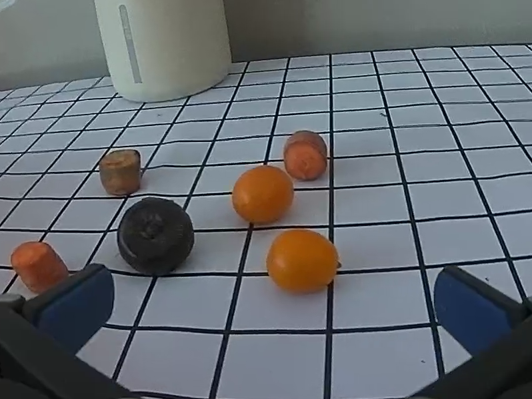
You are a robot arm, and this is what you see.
Does the small orange @ column 304, row 260 come in narrower than 2 cm? (Y/N)
N
Would moving the dark round fruit @ column 155, row 234 left or right bring it to the horizontal centre of the image?
Right
which direction does the dark round fruit @ column 155, row 234 need to be dragged to reach the small orange @ column 304, row 260, right or left?
Right
